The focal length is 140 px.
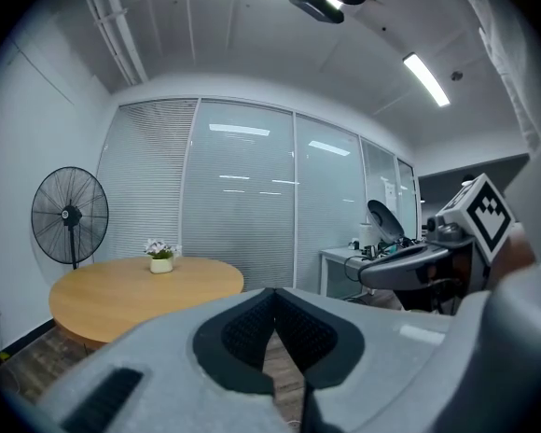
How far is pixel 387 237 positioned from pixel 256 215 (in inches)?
45.39

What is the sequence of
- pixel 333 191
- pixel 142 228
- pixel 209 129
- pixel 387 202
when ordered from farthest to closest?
pixel 387 202 > pixel 333 191 > pixel 209 129 > pixel 142 228

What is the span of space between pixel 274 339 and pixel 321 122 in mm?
2517

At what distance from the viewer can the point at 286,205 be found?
141.6cm

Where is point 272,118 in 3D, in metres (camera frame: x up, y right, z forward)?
(1.124, 0.023, 1.435)

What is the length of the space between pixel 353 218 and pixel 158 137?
2.411 m

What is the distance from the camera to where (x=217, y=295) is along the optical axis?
495 millimetres

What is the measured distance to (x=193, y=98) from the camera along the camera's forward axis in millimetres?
1185

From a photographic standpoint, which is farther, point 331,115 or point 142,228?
point 331,115

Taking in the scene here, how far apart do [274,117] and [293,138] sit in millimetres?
340

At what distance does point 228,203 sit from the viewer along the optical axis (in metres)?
1.259

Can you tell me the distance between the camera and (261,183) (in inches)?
53.39

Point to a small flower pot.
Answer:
(160, 261)

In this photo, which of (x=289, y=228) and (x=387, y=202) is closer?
(x=289, y=228)

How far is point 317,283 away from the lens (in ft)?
4.831

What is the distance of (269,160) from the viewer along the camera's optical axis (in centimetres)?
138.9

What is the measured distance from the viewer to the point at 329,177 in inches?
62.52

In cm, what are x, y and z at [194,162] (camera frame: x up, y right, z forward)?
(50.5, -71.3, 118.8)
